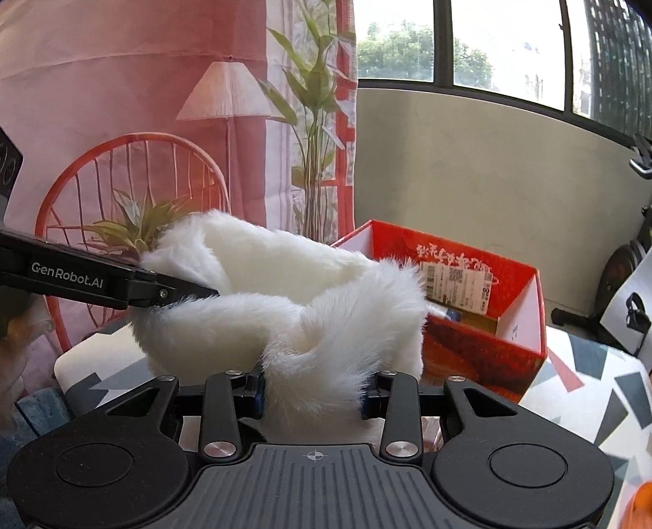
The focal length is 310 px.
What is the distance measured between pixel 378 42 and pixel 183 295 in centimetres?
200.1

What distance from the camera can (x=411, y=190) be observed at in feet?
5.560

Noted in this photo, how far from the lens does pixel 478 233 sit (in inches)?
62.67

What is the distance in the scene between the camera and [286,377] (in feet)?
0.321

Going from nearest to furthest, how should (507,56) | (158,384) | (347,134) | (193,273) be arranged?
(158,384) < (193,273) < (347,134) < (507,56)

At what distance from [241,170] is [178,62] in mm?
279

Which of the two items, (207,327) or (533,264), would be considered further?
(533,264)

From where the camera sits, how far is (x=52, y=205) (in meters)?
0.318

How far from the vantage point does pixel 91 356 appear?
0.380 metres

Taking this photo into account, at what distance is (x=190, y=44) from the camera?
1.366 feet

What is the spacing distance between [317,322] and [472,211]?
1694mm

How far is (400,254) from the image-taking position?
54.1cm

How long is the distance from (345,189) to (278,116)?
37.8cm

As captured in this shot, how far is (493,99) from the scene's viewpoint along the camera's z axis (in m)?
1.324

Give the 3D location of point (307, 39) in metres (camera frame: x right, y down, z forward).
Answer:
(-0.038, -0.582, 0.640)

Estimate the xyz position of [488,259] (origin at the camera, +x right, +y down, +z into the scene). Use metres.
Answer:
(0.265, -0.012, 0.456)

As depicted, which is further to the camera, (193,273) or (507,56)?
(507,56)

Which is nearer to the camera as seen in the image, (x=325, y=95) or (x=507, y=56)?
(x=325, y=95)

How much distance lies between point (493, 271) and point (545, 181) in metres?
1.286

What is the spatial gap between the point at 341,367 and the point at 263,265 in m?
0.070

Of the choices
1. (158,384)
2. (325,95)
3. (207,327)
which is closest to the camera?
(158,384)

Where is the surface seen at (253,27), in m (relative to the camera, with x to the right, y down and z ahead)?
(-0.147, -0.516, 0.505)

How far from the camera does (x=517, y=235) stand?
1472 millimetres
